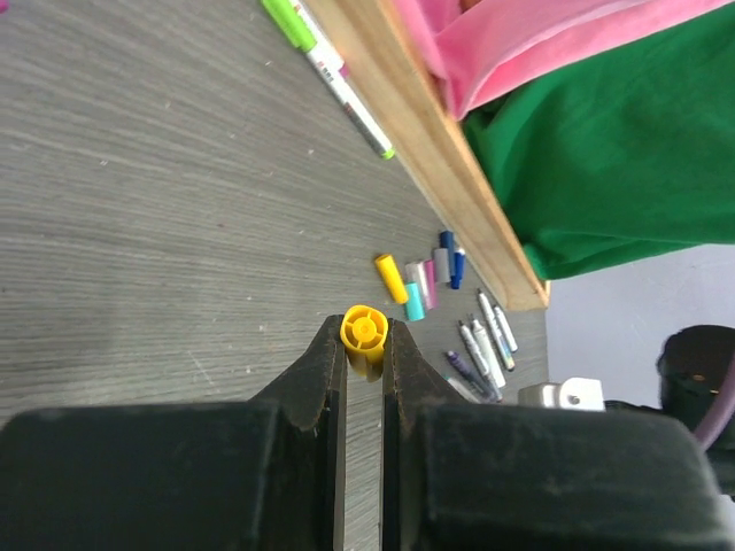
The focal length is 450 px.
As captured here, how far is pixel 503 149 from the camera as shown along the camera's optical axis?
45.9cm

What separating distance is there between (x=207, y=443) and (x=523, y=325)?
2.112 ft

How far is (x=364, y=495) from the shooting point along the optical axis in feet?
0.958

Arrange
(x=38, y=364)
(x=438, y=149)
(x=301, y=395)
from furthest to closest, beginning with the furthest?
(x=438, y=149)
(x=38, y=364)
(x=301, y=395)

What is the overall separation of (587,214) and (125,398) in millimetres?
418

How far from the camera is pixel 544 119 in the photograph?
440 mm

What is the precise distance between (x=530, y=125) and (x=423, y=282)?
217mm

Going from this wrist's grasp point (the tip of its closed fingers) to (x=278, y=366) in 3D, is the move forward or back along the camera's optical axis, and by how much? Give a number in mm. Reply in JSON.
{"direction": "forward", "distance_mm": 90}

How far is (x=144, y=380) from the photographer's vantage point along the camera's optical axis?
0.178 meters

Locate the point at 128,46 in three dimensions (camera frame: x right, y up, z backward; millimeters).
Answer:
(-99, 96, -184)

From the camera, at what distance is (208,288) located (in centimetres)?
20.7

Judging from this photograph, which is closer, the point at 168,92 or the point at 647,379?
the point at 168,92

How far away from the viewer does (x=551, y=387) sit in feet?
0.947

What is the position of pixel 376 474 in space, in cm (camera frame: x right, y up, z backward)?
(0.6, -13.4, -30.5)

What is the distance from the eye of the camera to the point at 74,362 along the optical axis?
15.8cm

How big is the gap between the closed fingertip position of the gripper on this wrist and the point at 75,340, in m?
0.103

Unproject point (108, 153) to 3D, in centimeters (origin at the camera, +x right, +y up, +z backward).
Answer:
(-10.1, 4.9, -17.4)

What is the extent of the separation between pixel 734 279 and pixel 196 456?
2.681 feet

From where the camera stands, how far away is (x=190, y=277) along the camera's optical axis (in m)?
0.200

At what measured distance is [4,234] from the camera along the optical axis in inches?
5.67

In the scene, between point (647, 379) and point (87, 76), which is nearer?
point (87, 76)

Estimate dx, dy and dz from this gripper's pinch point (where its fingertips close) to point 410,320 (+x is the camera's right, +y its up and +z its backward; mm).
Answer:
(37, -18, -213)

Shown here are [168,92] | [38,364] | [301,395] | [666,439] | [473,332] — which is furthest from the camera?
[473,332]

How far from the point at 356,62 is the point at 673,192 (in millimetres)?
293

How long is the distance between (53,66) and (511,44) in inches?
8.99

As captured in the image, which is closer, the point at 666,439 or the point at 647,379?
the point at 666,439

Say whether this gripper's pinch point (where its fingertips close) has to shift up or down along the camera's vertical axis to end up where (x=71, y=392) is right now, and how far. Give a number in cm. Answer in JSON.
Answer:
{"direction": "down", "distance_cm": 2.3}
